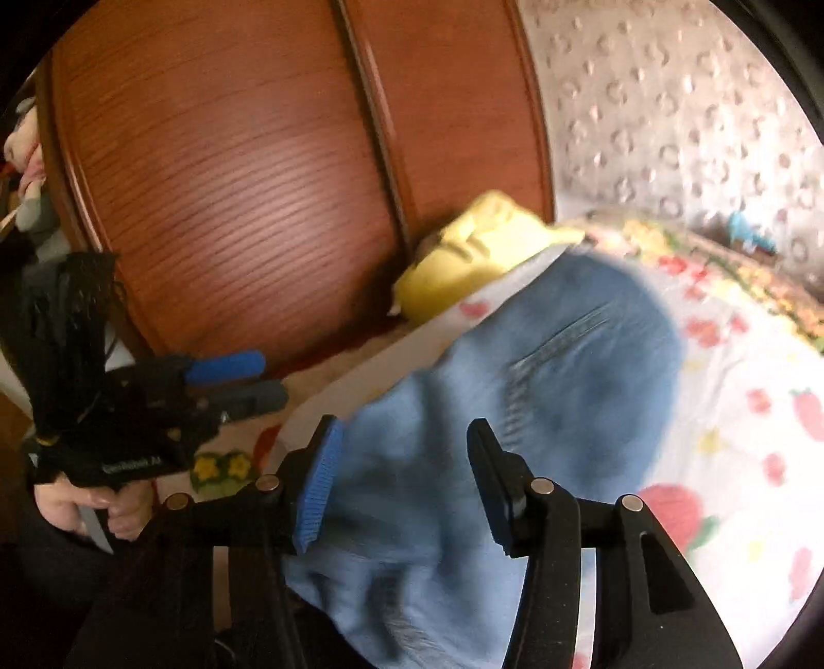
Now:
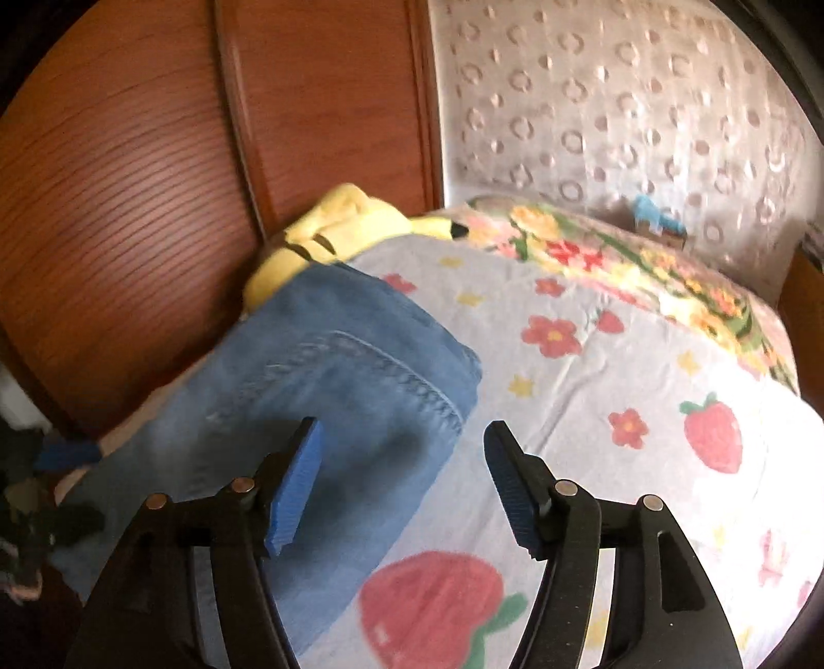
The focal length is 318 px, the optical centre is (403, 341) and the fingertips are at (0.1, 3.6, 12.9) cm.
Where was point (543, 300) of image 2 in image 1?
[692, 303]
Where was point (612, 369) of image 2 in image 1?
[746, 358]
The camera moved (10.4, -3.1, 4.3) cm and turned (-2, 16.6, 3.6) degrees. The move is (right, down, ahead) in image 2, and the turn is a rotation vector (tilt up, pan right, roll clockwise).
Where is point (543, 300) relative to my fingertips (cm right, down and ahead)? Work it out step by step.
In image 1: (692, 303)
Lens distortion: too large to triangulate
Depth ≈ 27.4 cm
Right of the camera ≈ 13.0 cm
Down from the camera ≈ -3.8 cm
Offset = (right, down, depth) − fingertips = (13.0, -3.8, 27.4) − (0.1, 3.6, 12.9) = (12.9, -7.4, 14.5) cm
Would closing now pinch that exact spot? no
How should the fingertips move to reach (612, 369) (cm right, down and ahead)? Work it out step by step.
In image 1: (746, 358)
Lens distortion: too large to triangulate
Depth ≈ 20.7 cm
Right of the camera ≈ 16.2 cm
Down from the camera ≈ 2.2 cm
Offset = (right, down, depth) − fingertips = (16.2, 2.2, 20.7) − (0.1, 3.6, 12.9) = (16.1, -1.4, 7.8) cm
Would closing now pinch that exact spot? no
